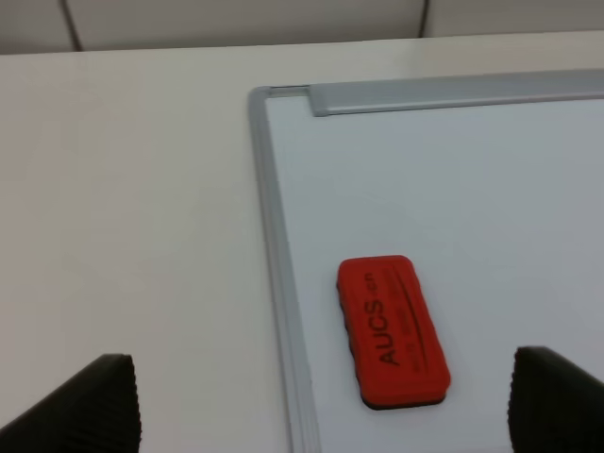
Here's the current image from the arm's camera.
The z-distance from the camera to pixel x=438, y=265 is 0.438 metres.
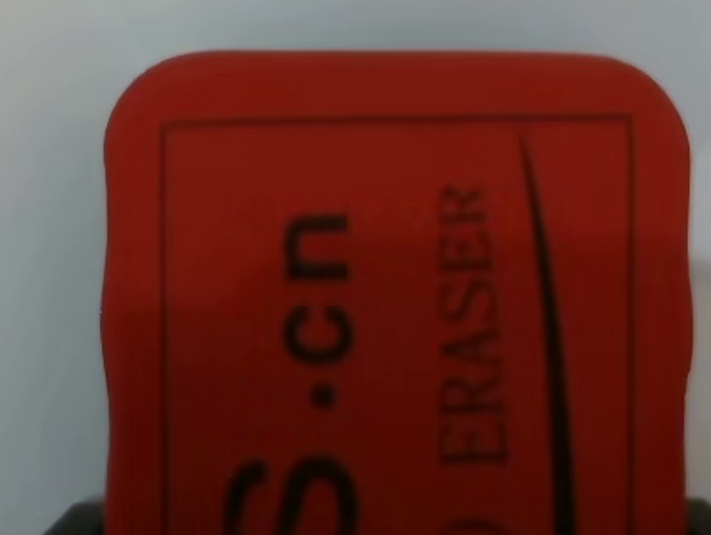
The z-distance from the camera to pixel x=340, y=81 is 0.089 metres.
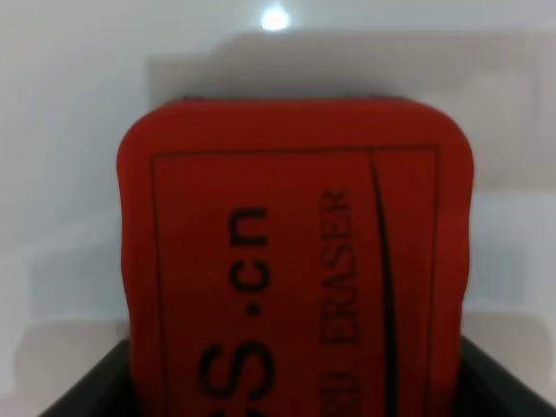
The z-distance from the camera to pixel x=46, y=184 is 0.106 metres.
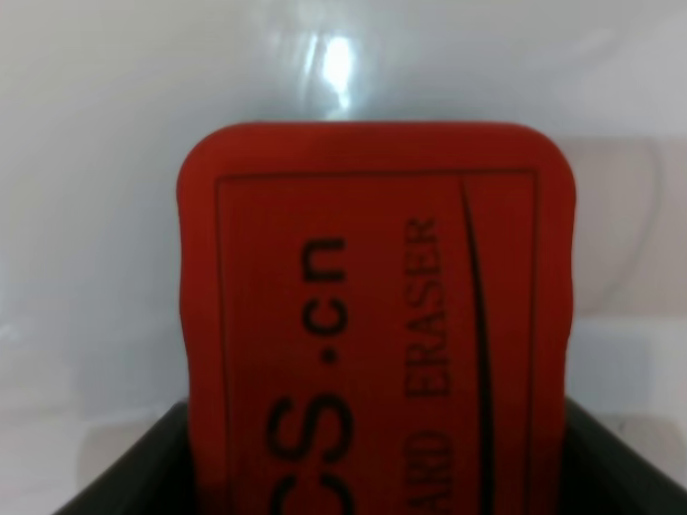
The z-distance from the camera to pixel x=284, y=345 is 0.084 metres.
